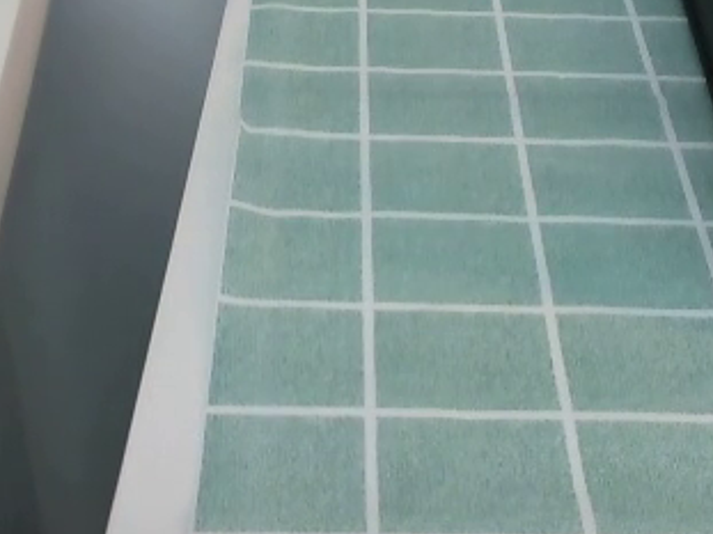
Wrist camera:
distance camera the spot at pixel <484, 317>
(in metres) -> It's 0.342 metres away.
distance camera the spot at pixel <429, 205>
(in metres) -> It's 0.376 metres away.
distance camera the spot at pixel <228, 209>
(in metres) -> It's 0.365 metres away.
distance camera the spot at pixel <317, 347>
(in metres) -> It's 0.326 metres away.
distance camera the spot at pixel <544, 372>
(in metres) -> It's 0.328 metres away.
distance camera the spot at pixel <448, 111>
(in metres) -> It's 0.413 metres away.
